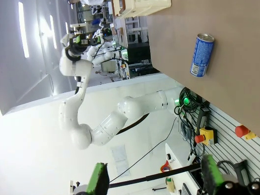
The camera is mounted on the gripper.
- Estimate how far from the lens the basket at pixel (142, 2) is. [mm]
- Around 606 millimetres.
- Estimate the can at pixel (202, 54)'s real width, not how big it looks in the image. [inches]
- Around 2.0 inches.
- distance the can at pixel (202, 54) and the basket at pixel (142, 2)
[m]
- Around 0.350 metres.
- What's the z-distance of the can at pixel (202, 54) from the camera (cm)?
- Around 48.8 centimetres.
